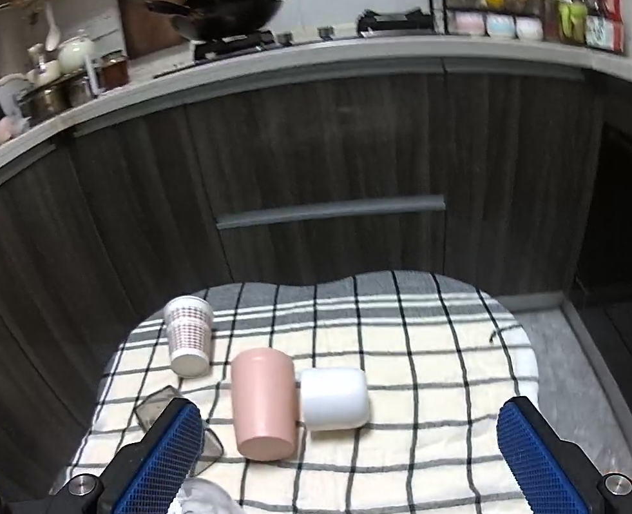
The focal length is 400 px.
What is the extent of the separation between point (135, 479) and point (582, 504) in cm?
9.4

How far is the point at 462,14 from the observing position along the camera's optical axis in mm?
939

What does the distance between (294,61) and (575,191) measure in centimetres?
77.1

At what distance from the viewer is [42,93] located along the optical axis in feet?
3.801

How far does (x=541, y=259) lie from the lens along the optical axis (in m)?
1.001

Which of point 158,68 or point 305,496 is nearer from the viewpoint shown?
point 305,496

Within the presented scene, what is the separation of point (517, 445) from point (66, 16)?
1829 mm

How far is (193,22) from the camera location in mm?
903

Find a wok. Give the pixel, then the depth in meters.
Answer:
(230, 5), 0.872 meters

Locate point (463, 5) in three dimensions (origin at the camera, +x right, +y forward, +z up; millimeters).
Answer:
(469, 1077, 863)

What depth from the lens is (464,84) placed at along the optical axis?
78.2cm

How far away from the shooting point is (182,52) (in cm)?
128.2

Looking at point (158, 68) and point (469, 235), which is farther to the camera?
point (158, 68)

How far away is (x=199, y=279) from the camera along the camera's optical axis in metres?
1.134

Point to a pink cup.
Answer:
(263,403)

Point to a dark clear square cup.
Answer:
(156, 408)

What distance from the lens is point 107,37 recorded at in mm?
1230

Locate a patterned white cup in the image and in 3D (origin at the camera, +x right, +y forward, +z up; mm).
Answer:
(189, 334), at (-164, 486, -96)

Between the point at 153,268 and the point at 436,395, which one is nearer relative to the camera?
the point at 436,395

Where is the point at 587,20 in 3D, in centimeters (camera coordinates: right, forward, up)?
(66.4, 70.0, 62.8)

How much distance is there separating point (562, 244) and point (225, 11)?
3.666 ft

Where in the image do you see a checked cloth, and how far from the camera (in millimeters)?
(439,469), 334 millimeters
